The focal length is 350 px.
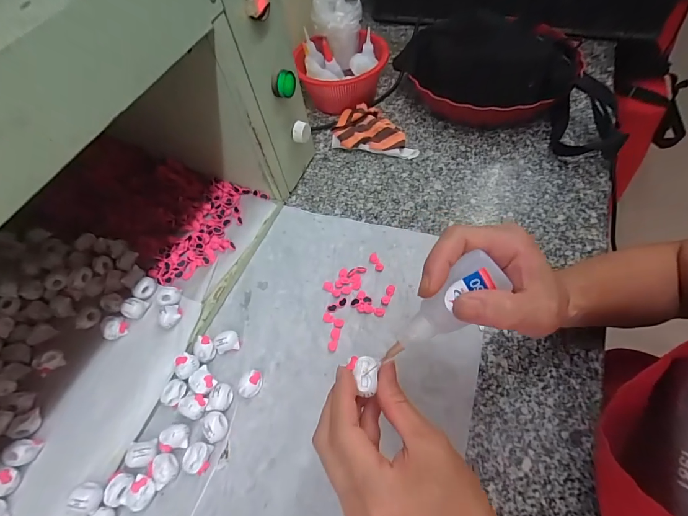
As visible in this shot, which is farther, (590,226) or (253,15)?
(590,226)

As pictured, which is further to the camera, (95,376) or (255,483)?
(95,376)

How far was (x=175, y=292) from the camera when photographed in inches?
15.27

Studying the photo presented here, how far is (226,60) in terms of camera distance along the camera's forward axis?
0.32 metres

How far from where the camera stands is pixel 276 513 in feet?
0.97

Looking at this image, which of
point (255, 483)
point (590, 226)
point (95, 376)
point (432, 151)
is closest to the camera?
point (255, 483)

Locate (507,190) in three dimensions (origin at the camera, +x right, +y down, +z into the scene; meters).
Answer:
(0.215, -0.088, 0.457)

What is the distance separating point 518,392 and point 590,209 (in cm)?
25.2

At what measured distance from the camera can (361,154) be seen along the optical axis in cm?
51.9

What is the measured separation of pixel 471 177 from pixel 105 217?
0.50m

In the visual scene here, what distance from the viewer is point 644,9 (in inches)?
22.29

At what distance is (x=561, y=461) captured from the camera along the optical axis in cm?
29.8

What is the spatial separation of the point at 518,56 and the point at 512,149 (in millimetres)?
125

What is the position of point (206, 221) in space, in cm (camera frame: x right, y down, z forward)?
(-17.8, -4.8, 45.1)

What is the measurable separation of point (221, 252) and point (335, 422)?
279 mm

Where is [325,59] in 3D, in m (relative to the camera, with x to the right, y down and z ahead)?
(-0.028, -0.306, 0.537)

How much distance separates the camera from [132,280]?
40.1 centimetres

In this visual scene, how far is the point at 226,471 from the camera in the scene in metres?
0.32

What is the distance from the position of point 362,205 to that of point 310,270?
4.63 inches

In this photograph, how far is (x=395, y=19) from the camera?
70.4 centimetres

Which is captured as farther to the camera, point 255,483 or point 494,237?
point 255,483

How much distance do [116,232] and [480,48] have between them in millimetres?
568

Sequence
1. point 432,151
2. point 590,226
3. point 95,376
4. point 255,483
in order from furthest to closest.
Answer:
point 432,151 → point 590,226 → point 95,376 → point 255,483
